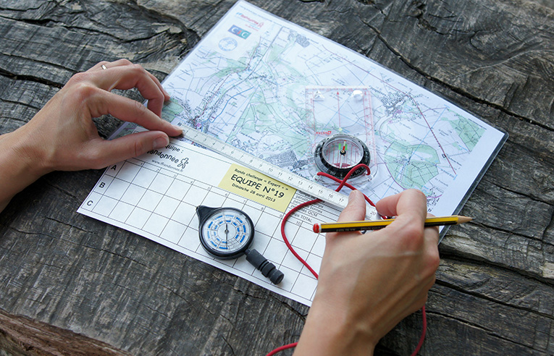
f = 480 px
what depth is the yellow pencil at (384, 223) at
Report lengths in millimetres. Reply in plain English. Maybe 392 mm.
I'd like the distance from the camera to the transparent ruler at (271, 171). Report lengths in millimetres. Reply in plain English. About 491 mm.
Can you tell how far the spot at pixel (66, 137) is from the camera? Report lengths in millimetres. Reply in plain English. Close to 460 mm.
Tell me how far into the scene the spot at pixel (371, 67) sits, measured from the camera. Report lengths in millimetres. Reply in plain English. Depth: 549 mm.
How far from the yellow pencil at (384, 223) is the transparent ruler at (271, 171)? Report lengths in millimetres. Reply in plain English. My estimate is 142 mm.
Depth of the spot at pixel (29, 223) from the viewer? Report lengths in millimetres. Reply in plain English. Depth: 461 mm.
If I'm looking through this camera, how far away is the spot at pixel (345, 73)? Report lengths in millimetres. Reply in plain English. 547 mm.
